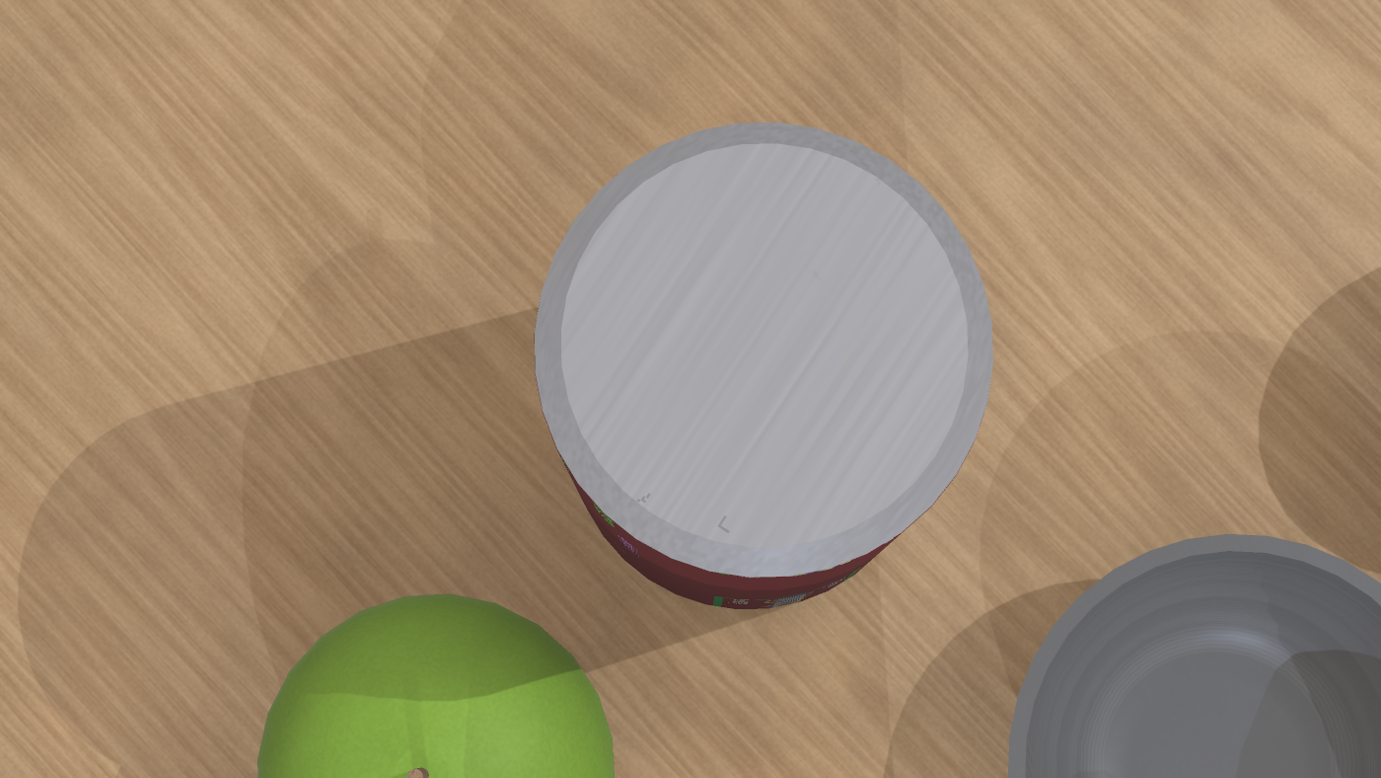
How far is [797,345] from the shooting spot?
38.6 cm

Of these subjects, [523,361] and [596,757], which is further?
[523,361]

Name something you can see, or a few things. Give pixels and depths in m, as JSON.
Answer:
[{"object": "can", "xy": [762, 360], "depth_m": 0.386}]

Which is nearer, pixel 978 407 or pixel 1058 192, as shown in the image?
pixel 978 407

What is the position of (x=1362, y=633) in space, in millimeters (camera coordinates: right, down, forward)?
(120, 44, 485)

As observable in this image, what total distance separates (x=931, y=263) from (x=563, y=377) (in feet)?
0.18

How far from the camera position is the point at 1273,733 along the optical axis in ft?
1.63

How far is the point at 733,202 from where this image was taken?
1.274ft

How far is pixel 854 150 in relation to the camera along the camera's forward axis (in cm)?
39.2

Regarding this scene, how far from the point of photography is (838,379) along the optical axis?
1.264ft

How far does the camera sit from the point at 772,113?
51.4 centimetres

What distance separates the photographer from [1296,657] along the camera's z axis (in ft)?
1.63

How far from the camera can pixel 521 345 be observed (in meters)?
0.51

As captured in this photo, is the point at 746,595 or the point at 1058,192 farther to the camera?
the point at 1058,192

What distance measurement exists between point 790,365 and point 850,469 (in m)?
0.02

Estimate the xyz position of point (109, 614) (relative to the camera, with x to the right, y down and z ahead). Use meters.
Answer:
(-0.108, 0.042, 0.503)

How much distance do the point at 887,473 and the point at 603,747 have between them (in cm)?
10.3
